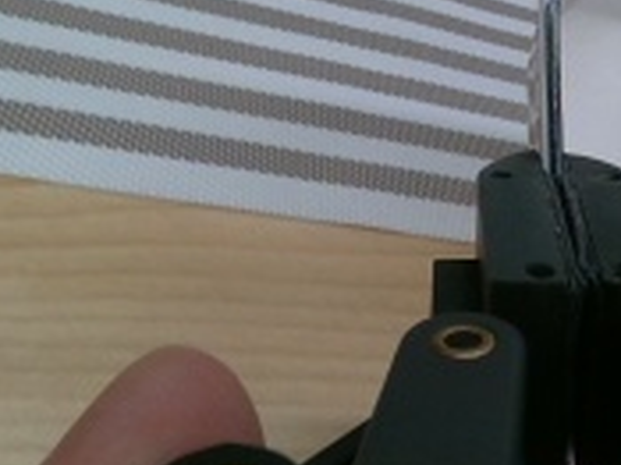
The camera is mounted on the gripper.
(1) The point at (12, 115) and the point at (189, 44): which is further from the camera?
1) the point at (189, 44)
2) the point at (12, 115)
Solution: 1)
(2) For my depth test, please say which of the point at (5, 236) and the point at (480, 72) is the farther object.
1) the point at (480, 72)
2) the point at (5, 236)
Solution: 1)
(3) I'm trying to tell which is farther from the camera, the point at (23, 363) or the point at (211, 86).
1) the point at (211, 86)
2) the point at (23, 363)
Solution: 1)
(4) how far away is the point at (189, 44) from the point at (23, 363)
1) 232 millimeters
2) 117 millimeters
3) 461 millimeters
Solution: 2)
(5) Kindly provide the distance between the point at (211, 86) and the point at (480, 72).
1) 220 millimeters
2) 48 millimeters
3) 471 millimeters
4) 103 millimeters
Solution: 4)
(6) From this vantage point, how far off is the point at (94, 23)?
1) 250 millimeters
2) 513 millimeters
Solution: 1)
